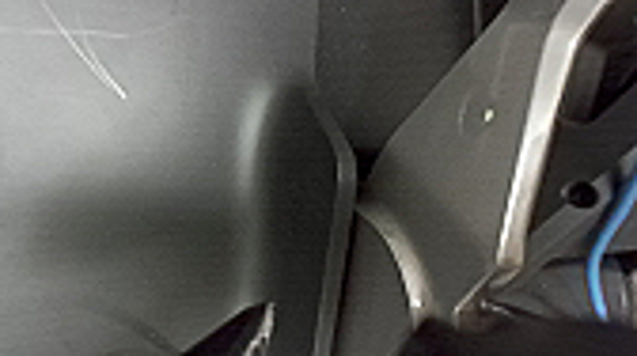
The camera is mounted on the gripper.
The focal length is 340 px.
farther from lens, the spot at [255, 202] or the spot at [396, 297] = spot at [255, 202]
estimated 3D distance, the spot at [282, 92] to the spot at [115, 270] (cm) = 12.3
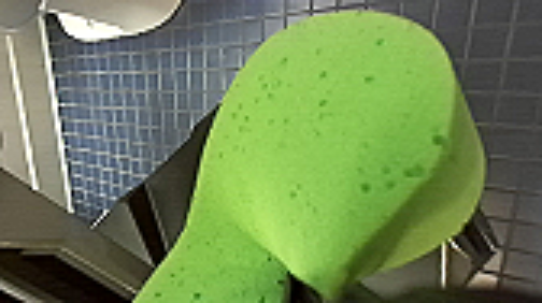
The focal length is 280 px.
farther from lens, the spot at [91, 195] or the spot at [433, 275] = spot at [91, 195]
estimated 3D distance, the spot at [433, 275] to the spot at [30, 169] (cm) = 124.1
